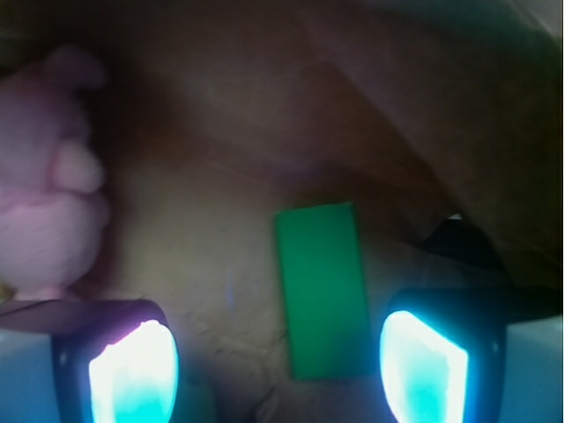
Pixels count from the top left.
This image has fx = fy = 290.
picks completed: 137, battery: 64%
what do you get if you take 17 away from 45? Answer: 28
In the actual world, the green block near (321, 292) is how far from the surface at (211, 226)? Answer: 49 millimeters.
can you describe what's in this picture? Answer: a dim view past two brightly glowing gripper fingers shows a green rectangular block on a brownish surface, with a pink toy-like figure at the left.
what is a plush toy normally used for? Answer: playing or cuddling
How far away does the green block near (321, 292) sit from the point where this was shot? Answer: 102 millimeters.
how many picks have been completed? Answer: 137 picks have been completed.
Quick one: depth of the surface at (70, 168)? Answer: 75 millimeters.
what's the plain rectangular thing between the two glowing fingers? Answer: it looks like a green block.
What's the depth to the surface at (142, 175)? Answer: 115 millimeters.
